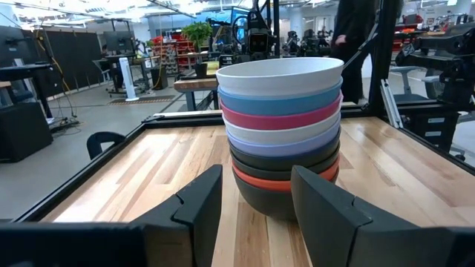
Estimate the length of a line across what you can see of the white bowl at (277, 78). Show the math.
Real span ≈ 13.1 cm
Opposite edges: (219, 83), (341, 72)
Span in the image = √((341 - 219)² + (83 - 72)²) = 122 px
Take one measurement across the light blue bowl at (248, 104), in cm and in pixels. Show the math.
Real span ≈ 12.5 cm
Opposite edges: (224, 104), (338, 94)
Span in the image = √((338 - 224)² + (104 - 94)²) = 114 px
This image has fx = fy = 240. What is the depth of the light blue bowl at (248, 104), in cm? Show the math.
Depth = focal length · real span / span in the image = 240 · 12.5 / 114 = 26.3 cm
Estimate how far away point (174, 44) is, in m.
5.693
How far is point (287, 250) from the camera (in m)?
0.296
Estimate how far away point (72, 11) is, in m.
5.039
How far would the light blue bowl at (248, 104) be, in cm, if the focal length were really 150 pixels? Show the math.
Depth = focal length · real span / span in the image = 150 · 12.5 / 114 = 16.4 cm
